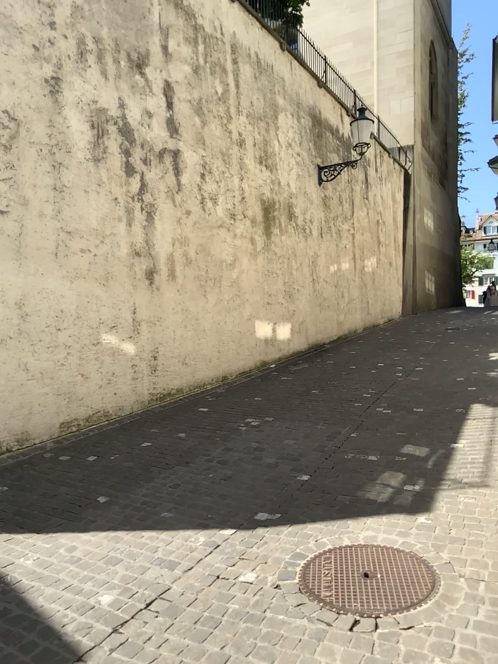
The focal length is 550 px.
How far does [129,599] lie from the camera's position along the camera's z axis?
2.81 meters

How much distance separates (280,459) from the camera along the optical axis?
4828mm

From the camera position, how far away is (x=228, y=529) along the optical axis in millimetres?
3654

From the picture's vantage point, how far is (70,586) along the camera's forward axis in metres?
2.91

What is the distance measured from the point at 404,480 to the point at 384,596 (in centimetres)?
158

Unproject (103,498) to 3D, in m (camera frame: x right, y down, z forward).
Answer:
(-1.08, 1.24, 4.09)

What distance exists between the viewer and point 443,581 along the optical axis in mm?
2852

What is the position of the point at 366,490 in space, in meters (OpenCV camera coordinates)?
(0.86, 1.19, 4.11)

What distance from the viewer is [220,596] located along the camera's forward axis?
9.23ft

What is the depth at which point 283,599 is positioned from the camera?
2.76 metres

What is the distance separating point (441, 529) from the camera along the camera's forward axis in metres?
3.47

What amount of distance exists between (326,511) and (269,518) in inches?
16.0

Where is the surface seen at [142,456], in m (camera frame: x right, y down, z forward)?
(-0.95, 1.12, 4.91)

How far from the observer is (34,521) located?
3670mm
